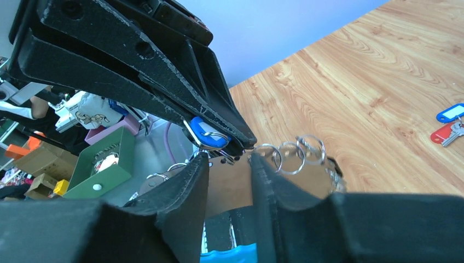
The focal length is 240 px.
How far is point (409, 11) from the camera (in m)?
0.590
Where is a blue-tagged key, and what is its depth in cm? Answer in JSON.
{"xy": [447, 116], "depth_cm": 37.4}
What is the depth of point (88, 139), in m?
0.811
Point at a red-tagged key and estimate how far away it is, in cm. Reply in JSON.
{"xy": [439, 136], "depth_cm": 36.2}
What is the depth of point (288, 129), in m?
0.521
